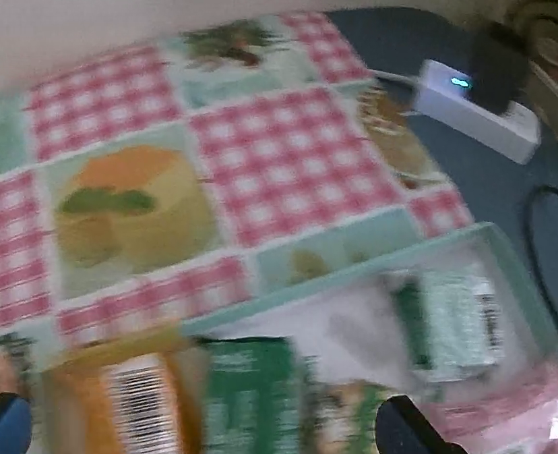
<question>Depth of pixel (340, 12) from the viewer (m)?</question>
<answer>0.420</answer>
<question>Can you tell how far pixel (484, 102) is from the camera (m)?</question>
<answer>0.310</answer>
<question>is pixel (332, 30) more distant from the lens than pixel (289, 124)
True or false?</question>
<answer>true</answer>
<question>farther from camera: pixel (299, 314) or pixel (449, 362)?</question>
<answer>pixel (299, 314)</answer>
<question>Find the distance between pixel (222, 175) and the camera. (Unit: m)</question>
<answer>0.288</answer>
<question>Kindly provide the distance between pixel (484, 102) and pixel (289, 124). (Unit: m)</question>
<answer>0.169</answer>
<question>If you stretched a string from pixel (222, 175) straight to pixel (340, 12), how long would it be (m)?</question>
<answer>0.269</answer>
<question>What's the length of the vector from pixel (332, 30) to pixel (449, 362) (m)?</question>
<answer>0.319</answer>
